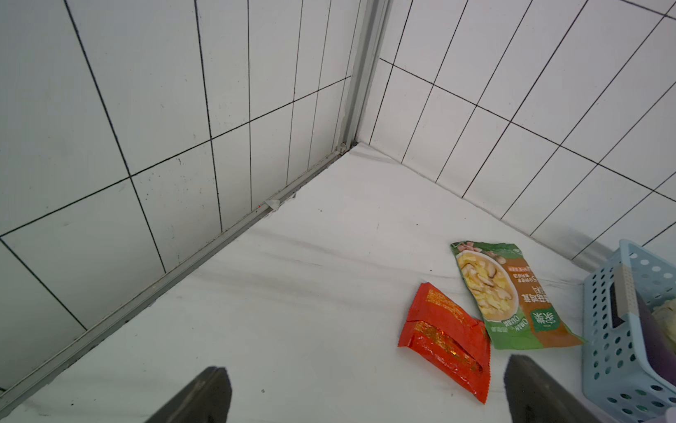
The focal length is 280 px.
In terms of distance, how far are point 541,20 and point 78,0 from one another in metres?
0.478

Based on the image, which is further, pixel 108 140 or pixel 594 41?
pixel 594 41

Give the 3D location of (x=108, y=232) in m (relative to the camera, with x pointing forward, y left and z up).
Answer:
(0.255, 0.205, -0.018)

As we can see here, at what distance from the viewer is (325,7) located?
361mm

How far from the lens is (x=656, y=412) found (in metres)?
0.237

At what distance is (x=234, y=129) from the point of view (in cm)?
32.6

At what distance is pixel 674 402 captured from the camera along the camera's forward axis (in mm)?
223

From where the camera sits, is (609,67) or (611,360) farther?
(609,67)

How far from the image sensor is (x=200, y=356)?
241mm

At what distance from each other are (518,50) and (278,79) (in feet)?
1.095

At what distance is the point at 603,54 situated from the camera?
1.133 feet

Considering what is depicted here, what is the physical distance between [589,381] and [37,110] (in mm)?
527

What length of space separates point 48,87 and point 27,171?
54 mm

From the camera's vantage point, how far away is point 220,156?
12.77 inches

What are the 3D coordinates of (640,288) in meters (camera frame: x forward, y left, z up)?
(0.370, -0.425, -0.101)

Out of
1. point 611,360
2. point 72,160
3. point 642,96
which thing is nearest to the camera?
point 72,160

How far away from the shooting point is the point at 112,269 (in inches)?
10.74
